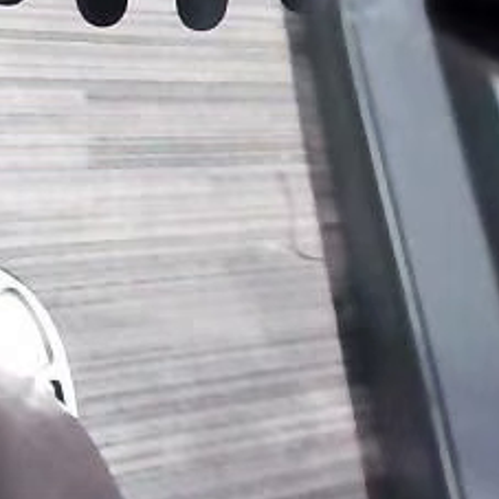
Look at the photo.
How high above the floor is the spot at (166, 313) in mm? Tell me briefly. Its height is 0 mm.
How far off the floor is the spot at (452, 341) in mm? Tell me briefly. It's 132 mm up.
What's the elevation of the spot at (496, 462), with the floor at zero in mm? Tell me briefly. It's 137 mm up.
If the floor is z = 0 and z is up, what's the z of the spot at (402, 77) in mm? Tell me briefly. It's 124 mm up.
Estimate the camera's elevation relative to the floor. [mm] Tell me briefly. The camera is at 611 mm.
